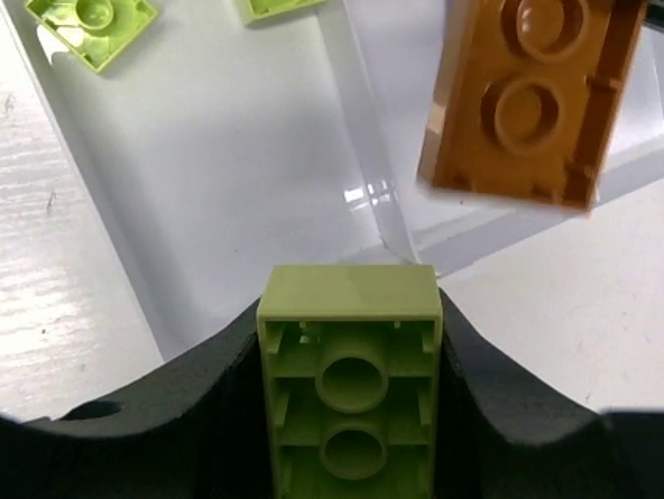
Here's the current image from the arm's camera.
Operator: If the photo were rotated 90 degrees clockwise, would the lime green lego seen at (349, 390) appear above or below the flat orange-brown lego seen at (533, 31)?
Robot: above
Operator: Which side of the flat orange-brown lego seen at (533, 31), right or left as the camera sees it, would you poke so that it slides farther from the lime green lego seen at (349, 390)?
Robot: left
